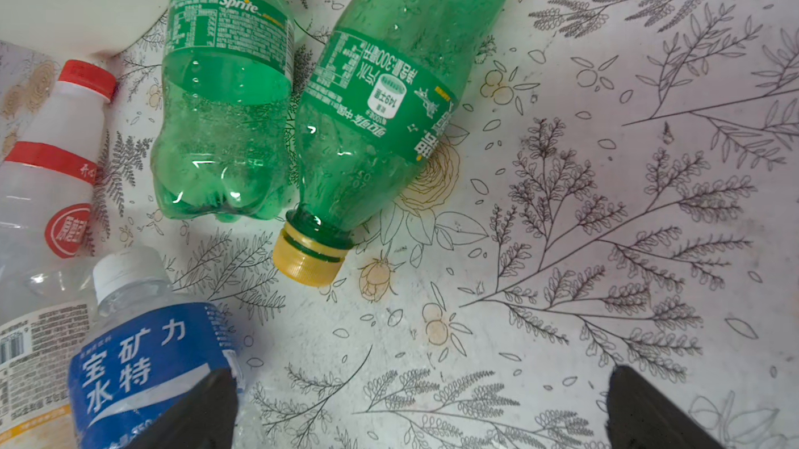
If the Pocari Sweat bottle at (158, 342) is nudged a bit to the left in the camera view, does the horizontal gap between it and the green soda bottle at (389, 79) shrink?
Answer: No
If the gripper closed right now aiming at the Pocari Sweat bottle at (158, 342), on which side of the Pocari Sweat bottle at (158, 342), from the camera's view, would the gripper close, left or right?
Answer: Right
Reading the picture downward from its upper edge, which comes last, the Pocari Sweat bottle at (158, 342) or the green soda bottle at (389, 79)?
Answer: The Pocari Sweat bottle
If a banner gradually covered the image from the bottom up, which of the Pocari Sweat bottle at (158, 342) or the green soda bottle at (389, 79) would be hidden first?
Answer: The Pocari Sweat bottle
